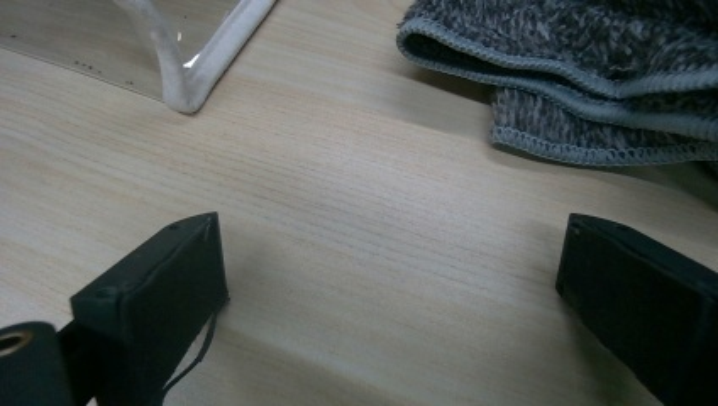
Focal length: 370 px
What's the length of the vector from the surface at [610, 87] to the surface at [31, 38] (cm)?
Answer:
Around 21.1 cm
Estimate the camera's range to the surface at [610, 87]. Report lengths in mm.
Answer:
Around 107 mm
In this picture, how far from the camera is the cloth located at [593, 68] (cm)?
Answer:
Around 10.9 cm
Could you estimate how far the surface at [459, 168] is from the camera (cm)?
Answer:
Around 11.8 cm
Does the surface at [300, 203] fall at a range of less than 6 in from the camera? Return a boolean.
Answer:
True
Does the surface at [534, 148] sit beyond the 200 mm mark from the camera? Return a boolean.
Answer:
False
